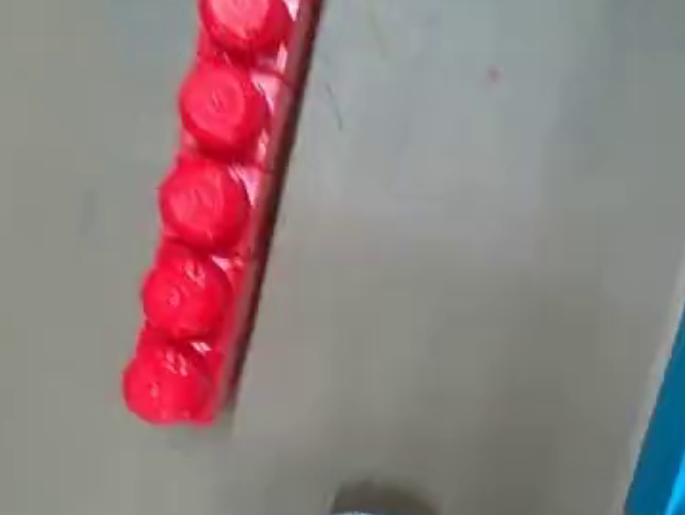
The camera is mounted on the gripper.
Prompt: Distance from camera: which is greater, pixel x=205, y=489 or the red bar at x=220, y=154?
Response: pixel x=205, y=489

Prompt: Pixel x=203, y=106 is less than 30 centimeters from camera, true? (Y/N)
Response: Y

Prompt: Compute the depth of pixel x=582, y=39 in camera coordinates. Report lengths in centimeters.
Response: 29.4

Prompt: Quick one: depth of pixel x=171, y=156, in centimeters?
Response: 30.5

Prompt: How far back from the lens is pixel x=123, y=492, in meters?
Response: 0.311

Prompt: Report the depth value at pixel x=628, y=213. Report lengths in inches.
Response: 11.6

